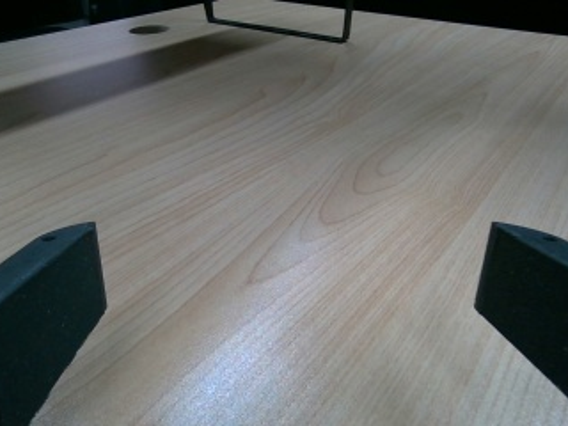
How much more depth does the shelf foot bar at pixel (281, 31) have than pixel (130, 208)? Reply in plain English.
Roughly 0.42 m farther from the camera.
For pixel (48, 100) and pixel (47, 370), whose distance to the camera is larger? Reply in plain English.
Pixel (48, 100), it's more distant.
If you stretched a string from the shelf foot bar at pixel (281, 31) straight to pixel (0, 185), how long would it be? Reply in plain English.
Just about 0.55 m.
